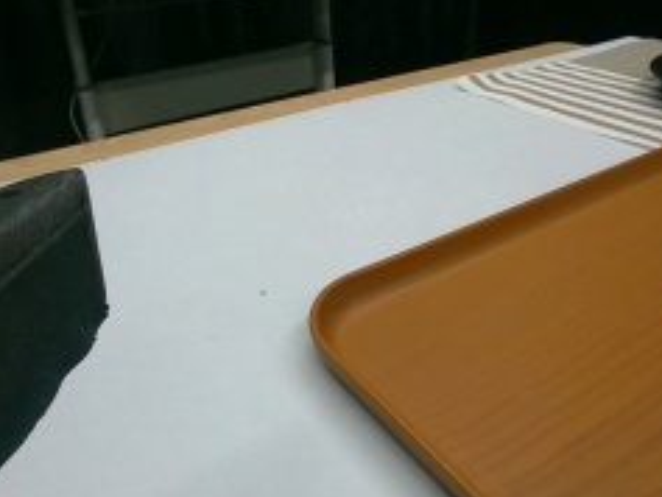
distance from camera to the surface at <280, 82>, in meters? 1.77
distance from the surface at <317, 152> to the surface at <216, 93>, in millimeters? 1403
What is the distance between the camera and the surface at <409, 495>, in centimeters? 18
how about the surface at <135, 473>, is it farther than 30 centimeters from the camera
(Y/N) N
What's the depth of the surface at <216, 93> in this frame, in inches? 68
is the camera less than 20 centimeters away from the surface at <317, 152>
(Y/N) N
